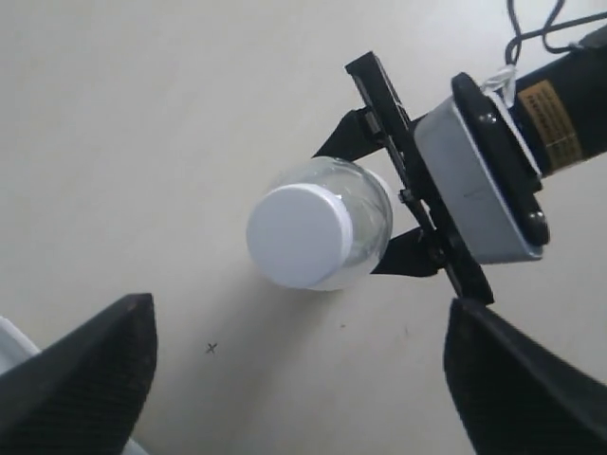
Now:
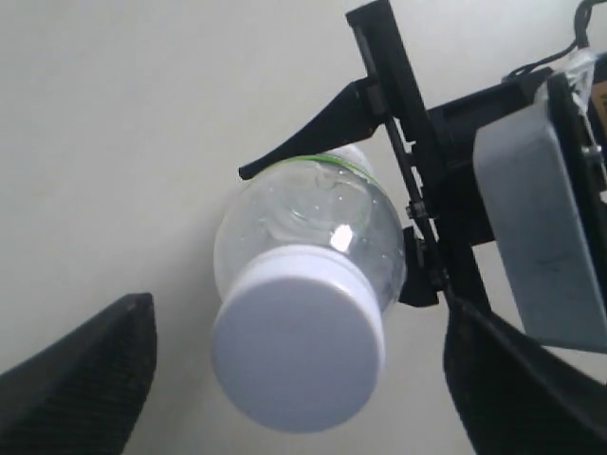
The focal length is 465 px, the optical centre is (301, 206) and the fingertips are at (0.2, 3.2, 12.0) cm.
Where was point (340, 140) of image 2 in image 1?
[348, 152]
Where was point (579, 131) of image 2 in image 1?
[474, 106]
